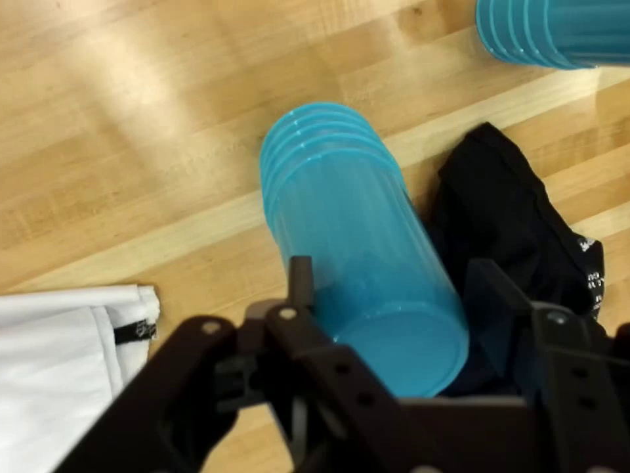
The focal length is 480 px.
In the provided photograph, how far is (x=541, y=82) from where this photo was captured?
13.81 inches

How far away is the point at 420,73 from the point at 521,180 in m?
0.105

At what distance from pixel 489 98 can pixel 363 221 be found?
222 mm

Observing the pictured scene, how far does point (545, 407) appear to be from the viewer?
0.087m

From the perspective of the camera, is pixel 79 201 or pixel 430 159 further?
pixel 430 159

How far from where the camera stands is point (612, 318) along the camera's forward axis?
46.7 centimetres

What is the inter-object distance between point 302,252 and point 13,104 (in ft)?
0.738

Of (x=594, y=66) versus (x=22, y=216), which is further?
(x=22, y=216)

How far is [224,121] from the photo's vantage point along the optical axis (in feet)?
1.040

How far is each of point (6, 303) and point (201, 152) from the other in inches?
6.76

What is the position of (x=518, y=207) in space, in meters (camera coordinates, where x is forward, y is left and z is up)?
(0.337, -0.141, 0.020)

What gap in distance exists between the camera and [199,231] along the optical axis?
0.345m

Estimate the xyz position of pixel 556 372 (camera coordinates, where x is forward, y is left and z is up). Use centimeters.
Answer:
(9.5, -4.7, -2.7)

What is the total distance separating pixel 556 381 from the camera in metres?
0.093

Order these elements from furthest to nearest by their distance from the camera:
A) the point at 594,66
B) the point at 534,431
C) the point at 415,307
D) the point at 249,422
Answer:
the point at 249,422 → the point at 594,66 → the point at 415,307 → the point at 534,431

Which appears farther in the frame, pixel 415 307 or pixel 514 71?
pixel 514 71

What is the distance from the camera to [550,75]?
1.148ft

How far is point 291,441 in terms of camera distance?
11.0 cm

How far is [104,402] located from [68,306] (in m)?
0.083

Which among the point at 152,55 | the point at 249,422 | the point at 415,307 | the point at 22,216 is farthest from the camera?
the point at 249,422

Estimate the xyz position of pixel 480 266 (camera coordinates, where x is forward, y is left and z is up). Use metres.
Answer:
(0.156, -0.053, -0.010)

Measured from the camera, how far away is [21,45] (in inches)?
10.89

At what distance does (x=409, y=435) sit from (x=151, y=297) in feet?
1.007
